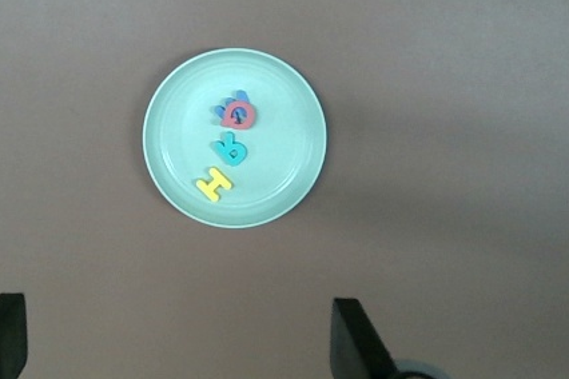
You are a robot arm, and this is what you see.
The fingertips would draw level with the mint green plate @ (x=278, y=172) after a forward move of 43 cm.
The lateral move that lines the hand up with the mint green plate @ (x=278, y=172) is 8 cm right.
